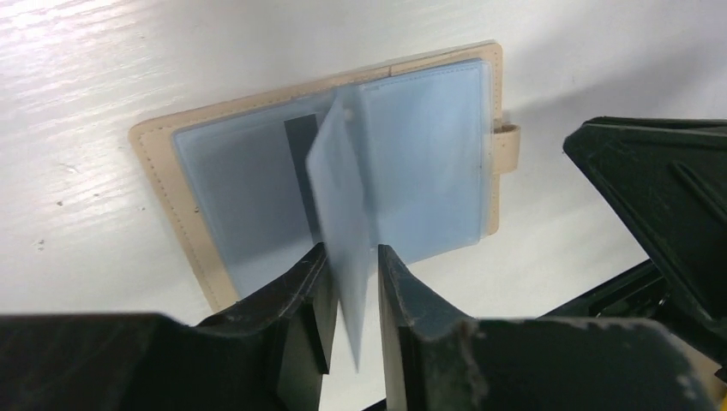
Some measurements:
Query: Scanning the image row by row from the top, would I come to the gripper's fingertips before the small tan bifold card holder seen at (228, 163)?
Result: no
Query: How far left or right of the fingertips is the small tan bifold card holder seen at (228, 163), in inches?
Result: 2.0 inches left
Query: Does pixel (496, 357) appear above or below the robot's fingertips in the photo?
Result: below
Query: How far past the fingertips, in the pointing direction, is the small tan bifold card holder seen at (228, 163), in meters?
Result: about 0.026 meters
